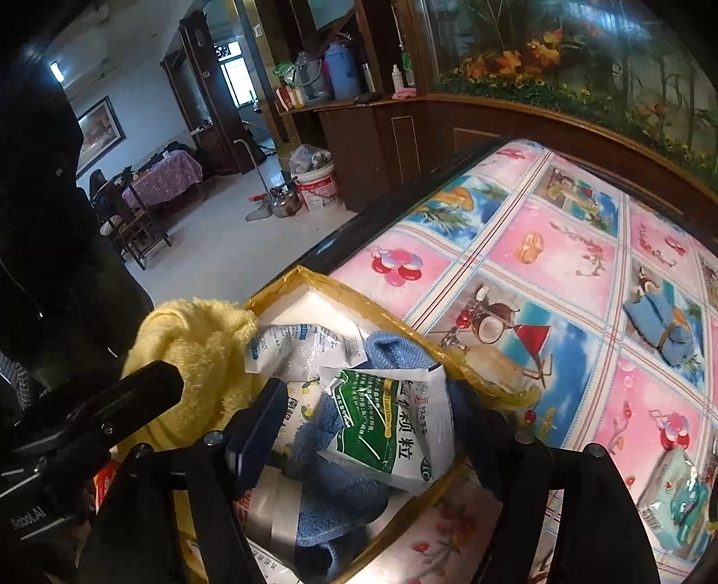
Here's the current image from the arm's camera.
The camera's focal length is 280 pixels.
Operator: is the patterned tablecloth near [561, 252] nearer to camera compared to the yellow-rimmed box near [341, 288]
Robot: No.
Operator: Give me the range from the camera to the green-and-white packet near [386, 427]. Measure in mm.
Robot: 104 millimeters from the camera.
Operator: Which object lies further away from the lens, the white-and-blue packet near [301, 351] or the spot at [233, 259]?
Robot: It would be the spot at [233, 259].
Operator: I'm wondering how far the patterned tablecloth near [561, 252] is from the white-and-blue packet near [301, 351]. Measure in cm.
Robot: Straight line: 25.8 centimeters.
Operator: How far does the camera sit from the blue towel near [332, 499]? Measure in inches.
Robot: It's 4.0 inches away.
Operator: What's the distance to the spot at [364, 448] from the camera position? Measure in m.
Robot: 0.099 meters from the camera.
